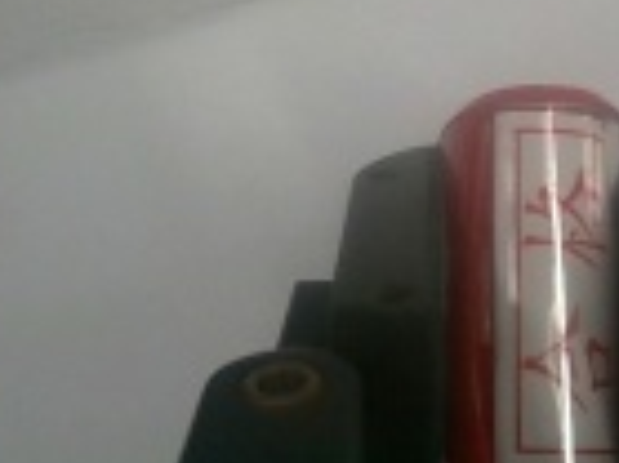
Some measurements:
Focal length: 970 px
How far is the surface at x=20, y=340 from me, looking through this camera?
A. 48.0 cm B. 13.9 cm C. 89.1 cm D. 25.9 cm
B.
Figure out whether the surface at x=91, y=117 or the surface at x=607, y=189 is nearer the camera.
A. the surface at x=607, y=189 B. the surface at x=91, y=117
A.
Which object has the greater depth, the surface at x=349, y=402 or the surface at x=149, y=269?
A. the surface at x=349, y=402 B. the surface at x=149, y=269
B.
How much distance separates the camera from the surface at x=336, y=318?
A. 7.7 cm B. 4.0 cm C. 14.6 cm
A.
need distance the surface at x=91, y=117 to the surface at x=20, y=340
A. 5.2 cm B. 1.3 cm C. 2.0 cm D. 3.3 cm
D.
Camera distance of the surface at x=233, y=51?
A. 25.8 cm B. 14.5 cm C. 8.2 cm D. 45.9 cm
B.
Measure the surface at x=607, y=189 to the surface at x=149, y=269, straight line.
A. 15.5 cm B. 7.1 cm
B.
